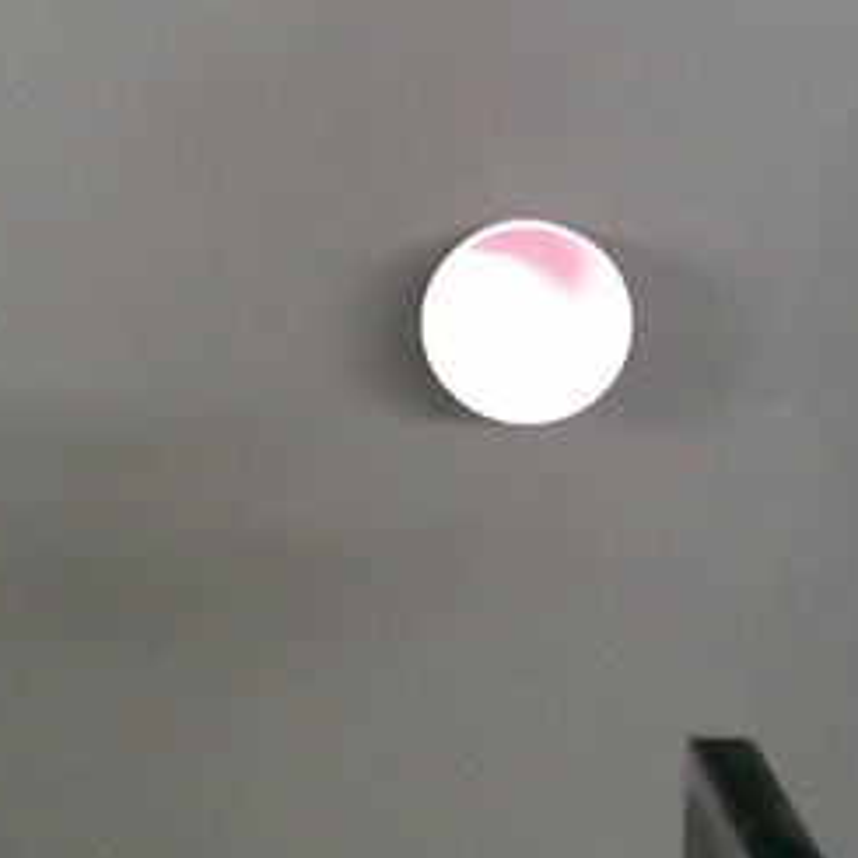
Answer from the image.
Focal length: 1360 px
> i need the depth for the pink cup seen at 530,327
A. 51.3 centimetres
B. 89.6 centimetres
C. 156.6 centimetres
A. 51.3 centimetres
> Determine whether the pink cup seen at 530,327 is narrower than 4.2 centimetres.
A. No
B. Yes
A. No
